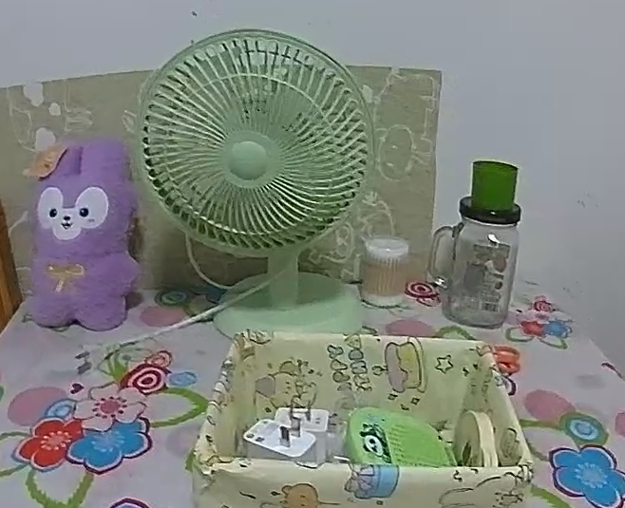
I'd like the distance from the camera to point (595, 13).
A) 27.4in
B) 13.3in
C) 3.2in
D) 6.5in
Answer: A) 27.4in
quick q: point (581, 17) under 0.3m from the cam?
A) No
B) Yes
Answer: A) No
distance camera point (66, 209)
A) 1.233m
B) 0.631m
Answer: B) 0.631m
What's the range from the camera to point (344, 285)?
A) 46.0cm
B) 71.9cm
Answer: B) 71.9cm
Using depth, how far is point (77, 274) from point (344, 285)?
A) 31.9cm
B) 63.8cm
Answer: A) 31.9cm
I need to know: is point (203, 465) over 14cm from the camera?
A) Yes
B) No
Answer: A) Yes
